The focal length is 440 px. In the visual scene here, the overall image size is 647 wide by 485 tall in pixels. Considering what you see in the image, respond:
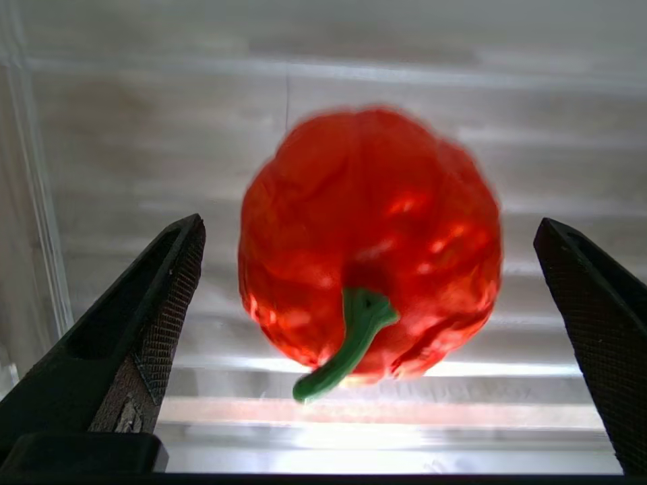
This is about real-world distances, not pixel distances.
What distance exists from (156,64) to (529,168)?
15.4 cm

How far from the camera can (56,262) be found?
0.193m

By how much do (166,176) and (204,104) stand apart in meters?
0.033

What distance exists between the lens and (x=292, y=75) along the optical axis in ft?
0.553

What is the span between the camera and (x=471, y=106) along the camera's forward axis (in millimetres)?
176

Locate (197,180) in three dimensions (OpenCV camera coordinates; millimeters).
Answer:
(-51, -26, 181)

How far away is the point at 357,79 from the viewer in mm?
171

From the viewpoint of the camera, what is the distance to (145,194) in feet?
0.603

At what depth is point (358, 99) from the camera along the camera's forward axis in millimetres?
173

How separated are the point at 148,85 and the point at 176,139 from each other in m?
0.022

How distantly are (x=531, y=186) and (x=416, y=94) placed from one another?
0.063m

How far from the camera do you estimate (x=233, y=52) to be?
16.5cm

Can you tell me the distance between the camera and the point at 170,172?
0.181 metres

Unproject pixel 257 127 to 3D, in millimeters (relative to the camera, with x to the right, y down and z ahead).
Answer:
(-26, -46, 175)
